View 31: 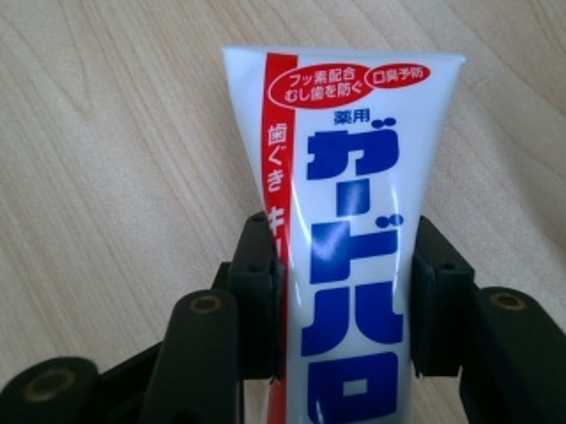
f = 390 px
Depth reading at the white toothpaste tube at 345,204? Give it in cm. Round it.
8 cm
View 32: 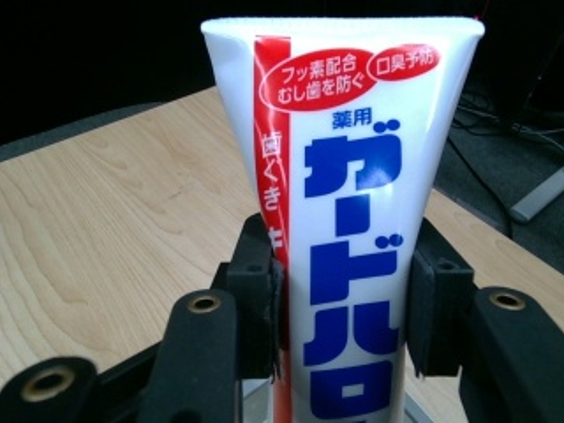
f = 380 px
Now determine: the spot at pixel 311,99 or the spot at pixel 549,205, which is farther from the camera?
the spot at pixel 549,205
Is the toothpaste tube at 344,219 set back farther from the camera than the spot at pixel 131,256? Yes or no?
no
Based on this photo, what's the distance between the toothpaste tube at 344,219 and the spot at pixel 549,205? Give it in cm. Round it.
159 cm
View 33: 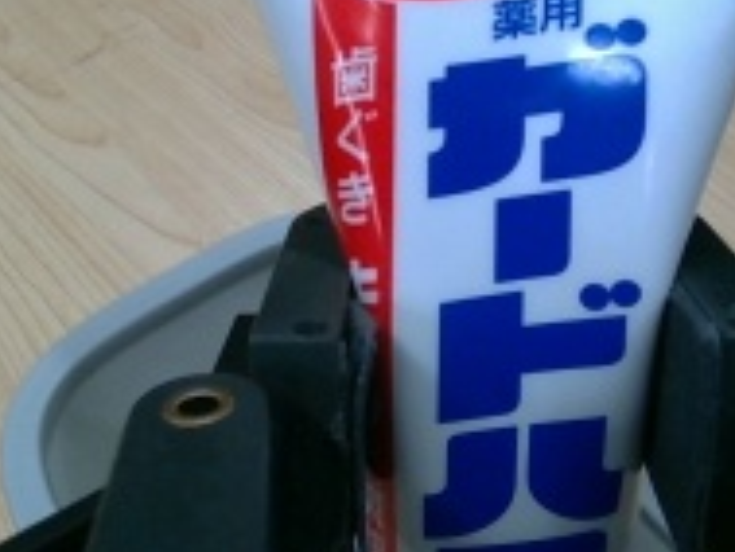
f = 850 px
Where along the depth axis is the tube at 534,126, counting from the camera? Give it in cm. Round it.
7 cm
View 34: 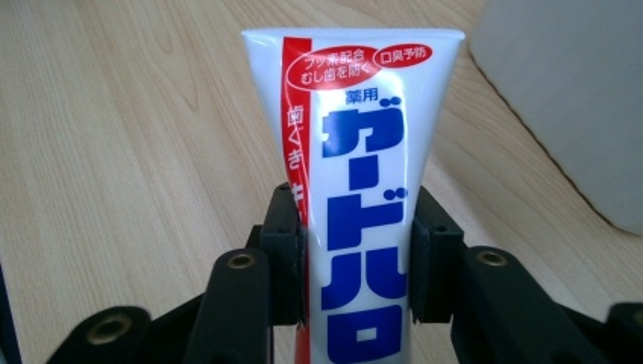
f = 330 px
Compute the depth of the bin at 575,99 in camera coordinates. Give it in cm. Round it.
14 cm
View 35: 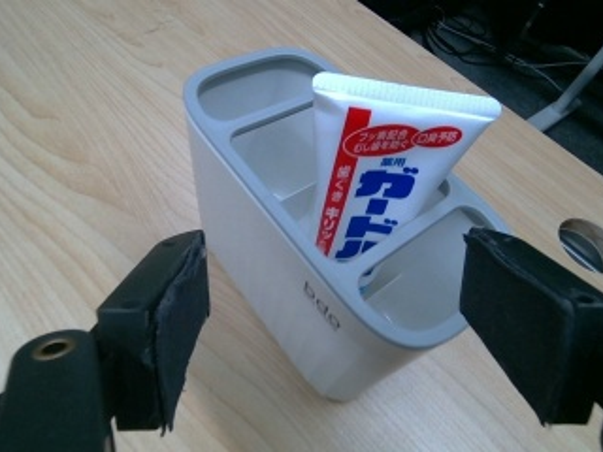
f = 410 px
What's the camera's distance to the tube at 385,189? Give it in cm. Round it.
14 cm
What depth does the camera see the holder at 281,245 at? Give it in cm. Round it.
15 cm
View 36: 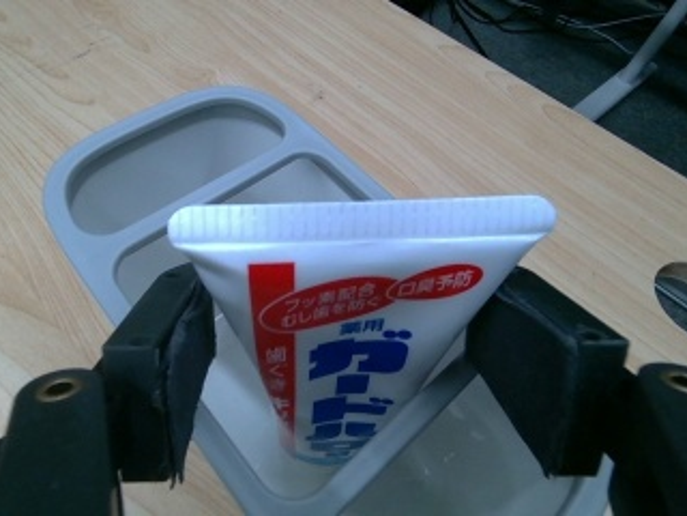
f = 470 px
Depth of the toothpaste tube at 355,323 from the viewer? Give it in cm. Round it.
7 cm
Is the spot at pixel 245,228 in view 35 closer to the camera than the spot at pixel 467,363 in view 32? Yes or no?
no
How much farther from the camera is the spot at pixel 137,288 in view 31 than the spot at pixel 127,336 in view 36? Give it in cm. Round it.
5 cm
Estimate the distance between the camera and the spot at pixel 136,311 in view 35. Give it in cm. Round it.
6 cm
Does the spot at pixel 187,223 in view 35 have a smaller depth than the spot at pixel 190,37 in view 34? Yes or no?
no
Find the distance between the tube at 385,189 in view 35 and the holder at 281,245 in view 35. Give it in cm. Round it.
4 cm
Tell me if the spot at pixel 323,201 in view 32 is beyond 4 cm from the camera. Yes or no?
yes
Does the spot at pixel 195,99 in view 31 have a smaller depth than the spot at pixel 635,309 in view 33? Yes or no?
no
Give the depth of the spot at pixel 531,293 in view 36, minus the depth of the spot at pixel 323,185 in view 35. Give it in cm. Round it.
-6 cm
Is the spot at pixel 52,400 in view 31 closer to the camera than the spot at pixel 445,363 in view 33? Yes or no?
yes
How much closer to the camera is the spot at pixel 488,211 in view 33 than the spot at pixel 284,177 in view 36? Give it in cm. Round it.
7 cm
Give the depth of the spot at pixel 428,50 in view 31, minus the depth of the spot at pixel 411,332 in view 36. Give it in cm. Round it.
4 cm
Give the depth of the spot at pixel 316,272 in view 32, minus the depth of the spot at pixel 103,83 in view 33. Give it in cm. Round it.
-26 cm
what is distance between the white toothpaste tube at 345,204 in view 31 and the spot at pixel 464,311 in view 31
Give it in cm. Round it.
3 cm
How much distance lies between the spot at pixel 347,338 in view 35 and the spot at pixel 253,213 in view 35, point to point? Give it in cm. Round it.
6 cm
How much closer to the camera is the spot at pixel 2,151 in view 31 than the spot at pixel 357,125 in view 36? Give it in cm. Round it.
18 cm
